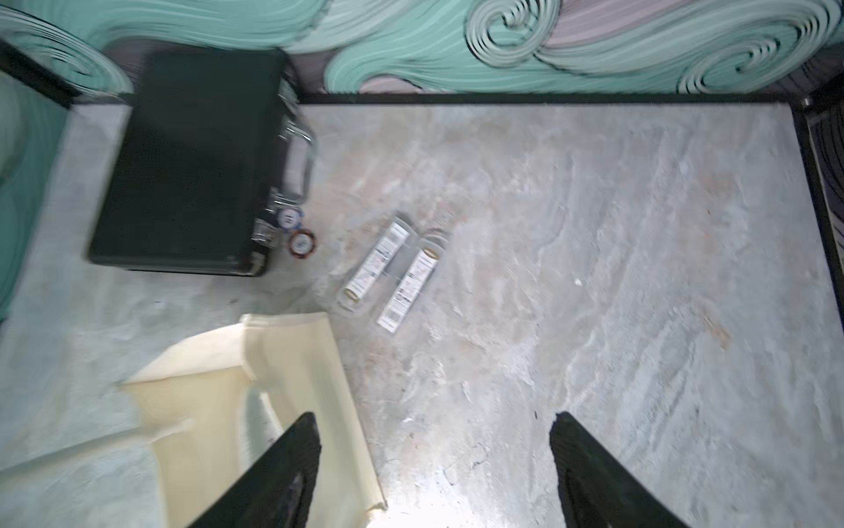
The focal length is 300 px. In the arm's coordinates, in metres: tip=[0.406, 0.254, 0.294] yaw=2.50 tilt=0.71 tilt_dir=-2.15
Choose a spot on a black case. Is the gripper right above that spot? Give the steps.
Black case: pixel (191, 195)
Spot straight below the gripper: (440, 364)
Error right in the image ≈ -0.313 m
Error up in the image ≈ 0.190 m
Image right, in the arm's axes = (cos(yaw), sin(yaw)) = (cos(2.50), sin(2.50)) = (-0.801, 0.598)
Image up, in the arm's axes = (-sin(yaw), cos(yaw)) = (-0.598, -0.801)
Move = error right × image right + error up × image up = -0.313 × (-0.801, 0.598) + 0.190 × (-0.598, -0.801) = (0.137, -0.339) m
Goal = tip + move = (0.406, 0.254) + (0.137, -0.339) = (0.543, -0.085) m
Distance to move = √(0.137² + (-0.339)²) = 0.366 m
Lined up (within 0.02 m)? 0.366 ≥ 0.02, so no
